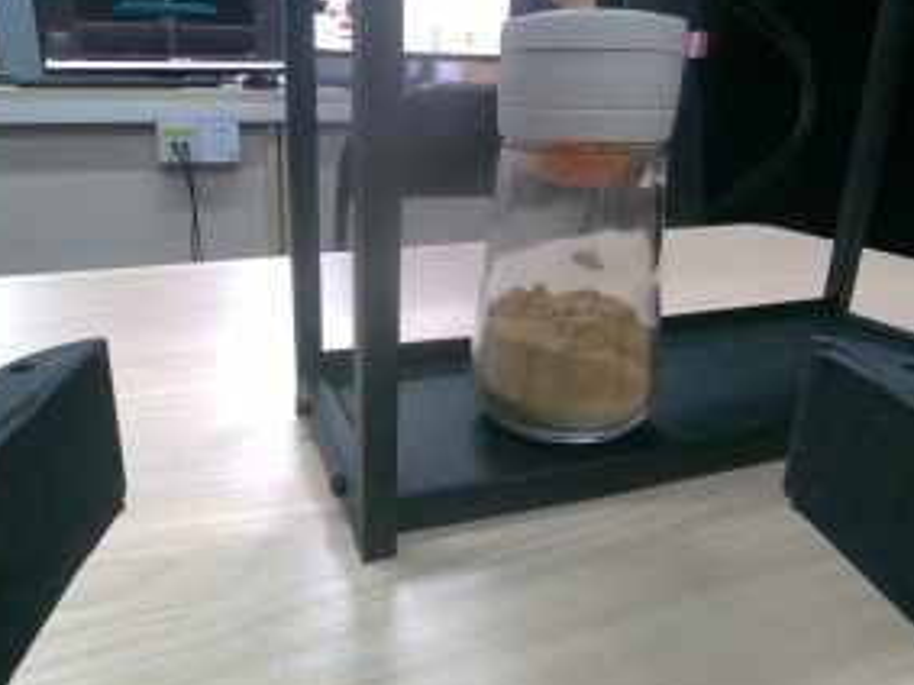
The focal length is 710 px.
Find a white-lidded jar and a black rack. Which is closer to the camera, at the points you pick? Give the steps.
White-lidded jar: pixel (592, 63), depth ~ 24.3 cm
Black rack: pixel (427, 470), depth ~ 27.6 cm
Depths: 24.3 < 27.6
Closer to the camera: white-lidded jar
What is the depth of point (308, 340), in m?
0.34
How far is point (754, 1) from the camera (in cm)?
158.9
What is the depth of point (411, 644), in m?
0.20
